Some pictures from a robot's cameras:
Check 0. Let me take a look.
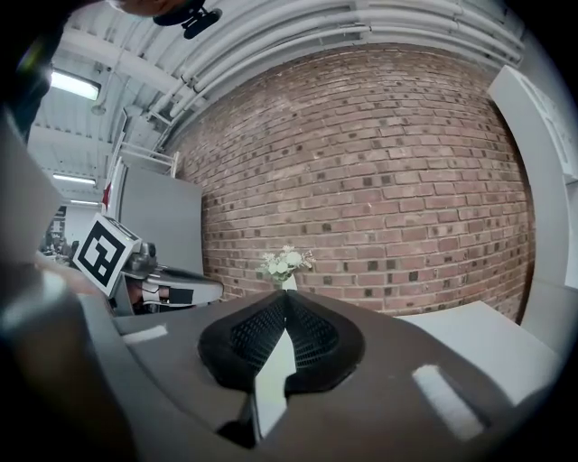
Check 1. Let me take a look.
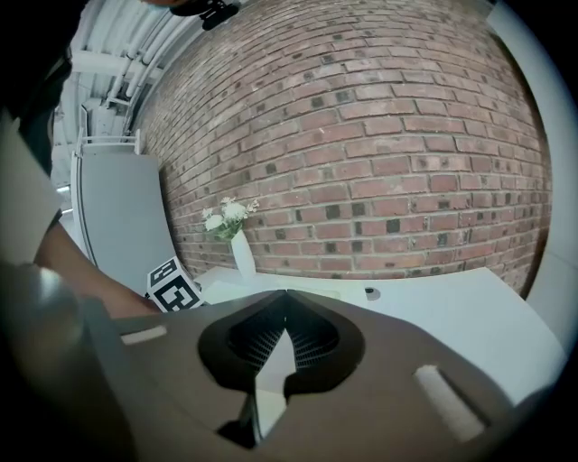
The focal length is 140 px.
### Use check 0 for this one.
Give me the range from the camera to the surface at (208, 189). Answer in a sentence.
The camera is 90.5 cm from the surface at (208, 189).

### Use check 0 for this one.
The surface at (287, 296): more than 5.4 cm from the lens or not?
Yes

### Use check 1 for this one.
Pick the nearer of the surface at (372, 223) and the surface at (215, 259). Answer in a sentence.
The surface at (372, 223) is closest.

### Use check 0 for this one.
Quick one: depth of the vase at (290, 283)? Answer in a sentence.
The camera is 57.6 cm from the vase at (290, 283).

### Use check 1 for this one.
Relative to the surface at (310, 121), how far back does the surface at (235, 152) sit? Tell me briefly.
Estimated 12.1 cm.

